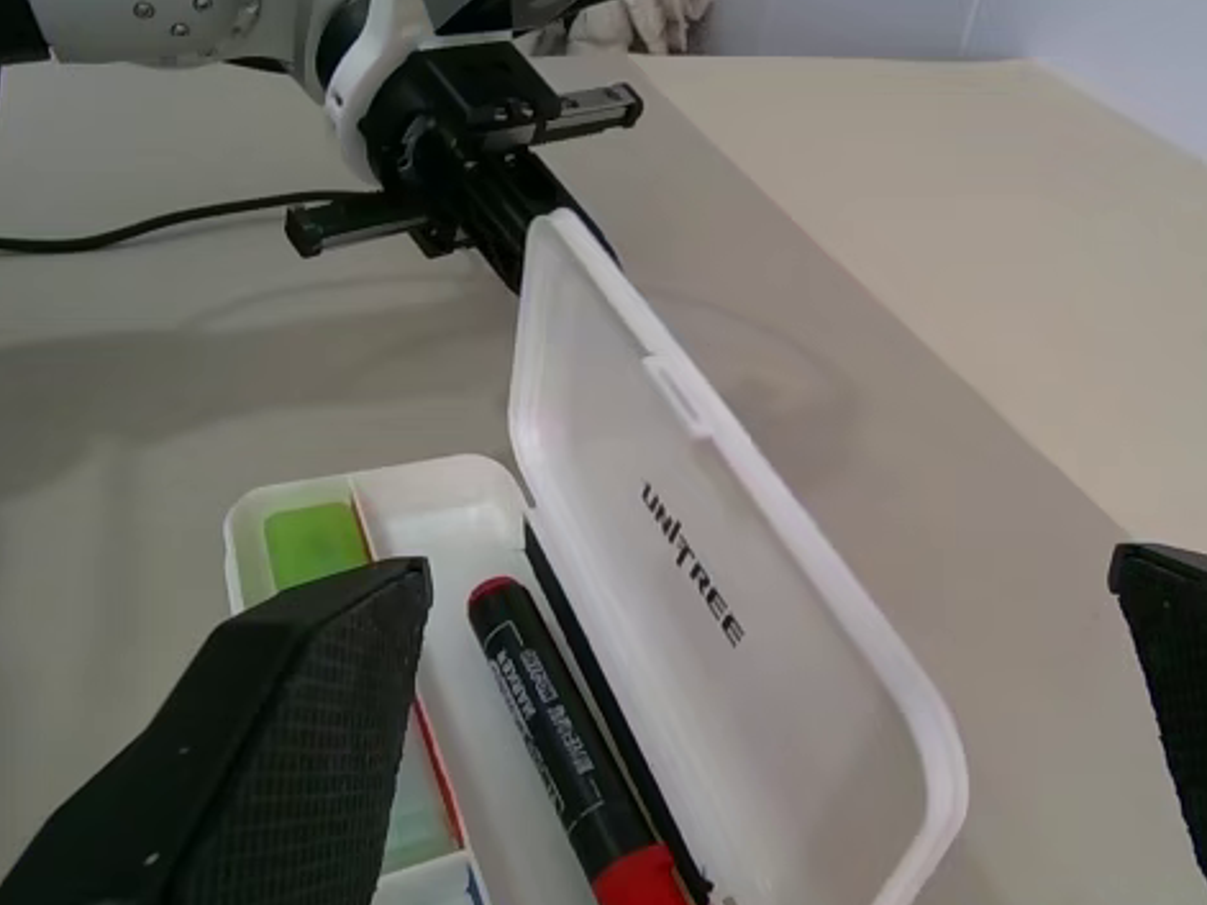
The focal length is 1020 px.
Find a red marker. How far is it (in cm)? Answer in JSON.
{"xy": [626, 865], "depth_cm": 22.7}
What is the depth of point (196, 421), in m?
0.352
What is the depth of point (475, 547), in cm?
31.4
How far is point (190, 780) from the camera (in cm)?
6.0
